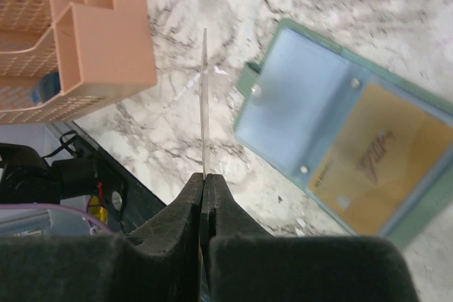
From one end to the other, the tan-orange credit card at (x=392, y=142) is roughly 8.6 centimetres.
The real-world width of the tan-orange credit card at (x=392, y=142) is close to 5.4 centimetres.
